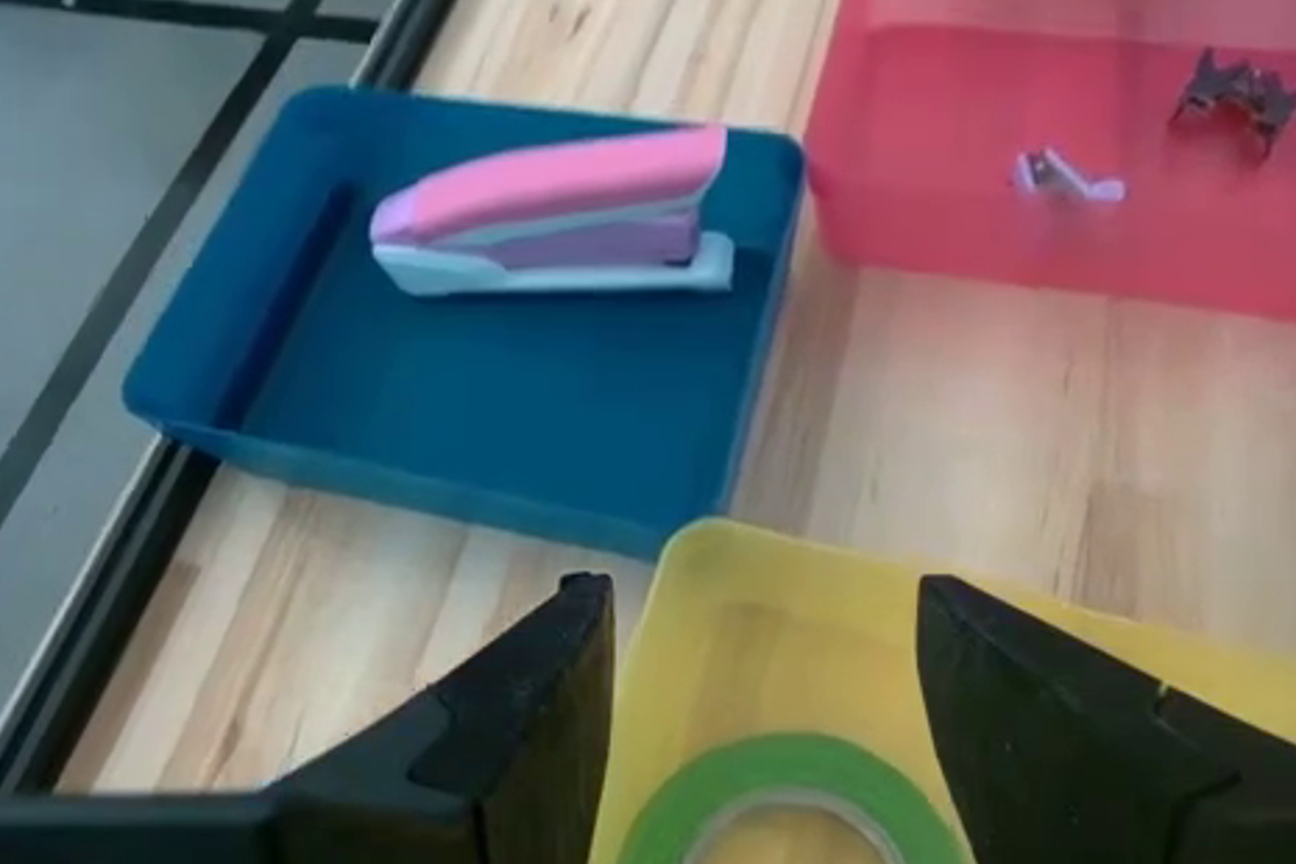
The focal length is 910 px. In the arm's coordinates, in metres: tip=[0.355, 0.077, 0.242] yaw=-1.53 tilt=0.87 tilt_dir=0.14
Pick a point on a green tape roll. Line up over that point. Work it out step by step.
Green tape roll: at (784, 767)
Going straight down, the gripper lands at: (805, 852)
Error right in the picture: about -0.005 m
Error up in the picture: about 0.025 m
Picture right, in the arm's axes = (cos(yaw), sin(yaw)) = (cos(-1.53), sin(-1.53)) = (0.041, -0.999)
Picture up, in the arm's axes = (-sin(yaw), cos(yaw)) = (0.999, 0.041)
Move = error right * picture right + error up * picture up = -0.005 * (0.041, -0.999) + 0.025 * (0.999, 0.041) = (0.025, 0.006) m
Target = tip + move = (0.355, 0.077) + (0.025, 0.006) = (0.380, 0.083) m
Distance to move = sqrt(0.025^2 + 0.006^2) = 0.026 m
Lined up to begin with (within 0.02 m)? 0.026 >= 0.02, so no
